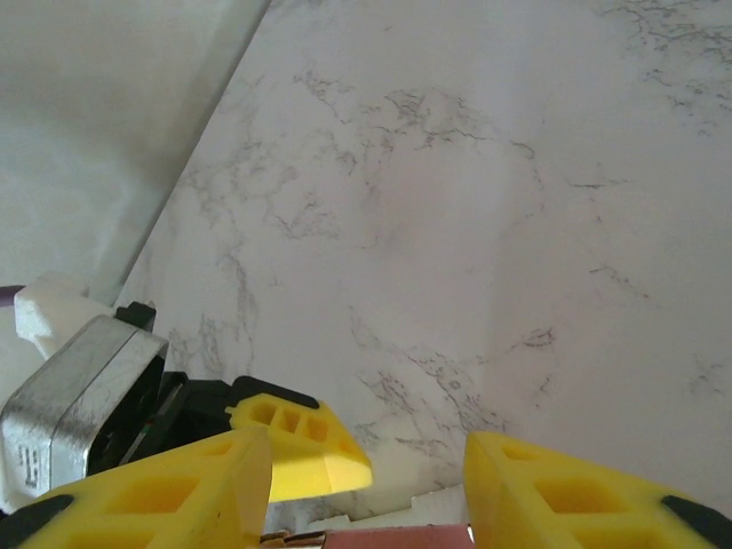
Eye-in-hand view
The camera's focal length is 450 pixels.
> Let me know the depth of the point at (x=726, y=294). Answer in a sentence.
The point at (x=726, y=294) appears at a camera distance of 153 millimetres.
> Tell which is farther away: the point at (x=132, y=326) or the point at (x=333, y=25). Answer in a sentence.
Ranking the point at (x=132, y=326) and the point at (x=333, y=25) by depth, the farther comes out as the point at (x=333, y=25).
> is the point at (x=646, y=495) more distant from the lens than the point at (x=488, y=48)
No
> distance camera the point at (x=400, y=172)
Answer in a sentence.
The point at (x=400, y=172) lies at roughly 280 millimetres from the camera.
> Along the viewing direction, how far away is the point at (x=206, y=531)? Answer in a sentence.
Looking through the camera, the point at (x=206, y=531) is about 60 millimetres away.
